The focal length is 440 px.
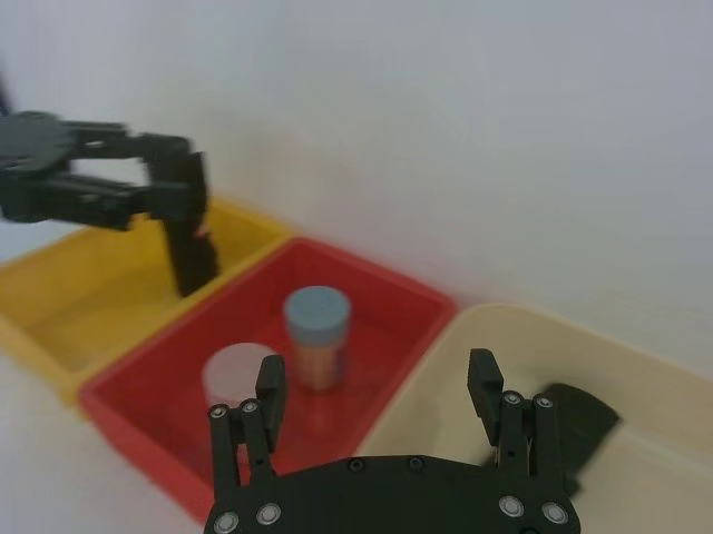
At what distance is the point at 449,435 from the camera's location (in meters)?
0.356

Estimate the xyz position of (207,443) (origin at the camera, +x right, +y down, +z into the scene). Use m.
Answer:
(-0.114, 0.136, 0.335)

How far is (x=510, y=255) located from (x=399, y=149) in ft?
0.418

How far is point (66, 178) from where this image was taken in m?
0.198

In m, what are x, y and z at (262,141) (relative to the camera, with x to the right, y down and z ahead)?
(-0.097, -0.127, 0.449)

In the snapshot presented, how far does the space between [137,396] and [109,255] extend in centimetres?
20.5

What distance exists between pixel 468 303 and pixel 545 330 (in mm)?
71

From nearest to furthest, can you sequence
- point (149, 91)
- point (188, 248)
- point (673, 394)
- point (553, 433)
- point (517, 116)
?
point (553, 433)
point (517, 116)
point (673, 394)
point (188, 248)
point (149, 91)

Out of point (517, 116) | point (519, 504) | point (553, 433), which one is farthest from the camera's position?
point (517, 116)

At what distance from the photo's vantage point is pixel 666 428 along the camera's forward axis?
1.135 ft

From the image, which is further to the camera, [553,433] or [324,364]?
[324,364]

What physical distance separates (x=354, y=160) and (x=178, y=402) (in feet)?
0.842

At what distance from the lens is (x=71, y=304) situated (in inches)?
17.66

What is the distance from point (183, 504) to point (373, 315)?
237 mm

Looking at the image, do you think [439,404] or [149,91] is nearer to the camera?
[439,404]

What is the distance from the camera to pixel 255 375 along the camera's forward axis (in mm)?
289

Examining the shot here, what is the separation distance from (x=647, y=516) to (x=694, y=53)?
307 mm

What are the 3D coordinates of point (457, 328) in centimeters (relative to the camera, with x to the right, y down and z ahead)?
(8.1, 5.1, 35.7)

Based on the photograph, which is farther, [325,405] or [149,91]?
[149,91]

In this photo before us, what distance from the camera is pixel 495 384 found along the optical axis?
0.509 ft

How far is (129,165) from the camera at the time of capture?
60.6 cm

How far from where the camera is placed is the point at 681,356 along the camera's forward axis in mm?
325

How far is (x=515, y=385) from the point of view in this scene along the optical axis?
1.292ft
